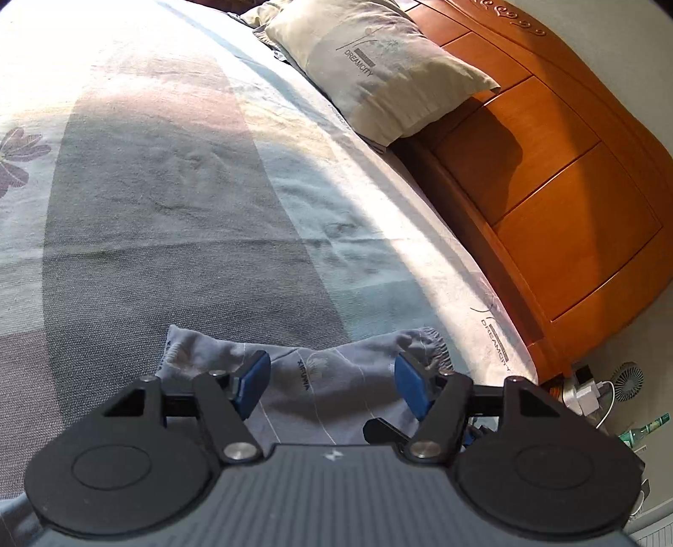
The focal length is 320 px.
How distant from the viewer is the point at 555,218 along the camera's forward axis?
1.896ft

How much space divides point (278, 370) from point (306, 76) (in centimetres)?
85.5

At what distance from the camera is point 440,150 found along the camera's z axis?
74.0 cm

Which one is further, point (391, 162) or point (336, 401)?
point (391, 162)

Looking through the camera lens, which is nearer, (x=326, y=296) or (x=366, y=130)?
(x=326, y=296)

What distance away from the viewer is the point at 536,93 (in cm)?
60.3

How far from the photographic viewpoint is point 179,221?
0.239 m

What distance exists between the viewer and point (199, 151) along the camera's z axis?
0.999ft

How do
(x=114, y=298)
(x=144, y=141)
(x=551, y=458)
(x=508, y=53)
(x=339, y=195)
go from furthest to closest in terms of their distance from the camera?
(x=508, y=53) > (x=339, y=195) > (x=144, y=141) > (x=114, y=298) > (x=551, y=458)

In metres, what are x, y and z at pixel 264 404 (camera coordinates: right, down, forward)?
(-0.046, 0.083, 0.186)

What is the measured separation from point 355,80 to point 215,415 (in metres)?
0.758

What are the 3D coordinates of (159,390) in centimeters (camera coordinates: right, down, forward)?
(-5.4, 3.5, 8.1)

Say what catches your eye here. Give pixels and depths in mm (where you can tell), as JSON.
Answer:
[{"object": "bedsheet", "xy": [175, 201], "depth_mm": 248}, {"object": "wooden headboard", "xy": [569, 188], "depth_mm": 557}, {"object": "small fan", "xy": [629, 379]}]

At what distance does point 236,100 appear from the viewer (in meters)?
0.428

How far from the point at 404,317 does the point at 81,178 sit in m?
0.364

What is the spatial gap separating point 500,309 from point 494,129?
44.2 centimetres

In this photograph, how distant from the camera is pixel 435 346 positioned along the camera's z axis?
30.6 cm

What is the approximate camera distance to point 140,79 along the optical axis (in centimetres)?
31.0
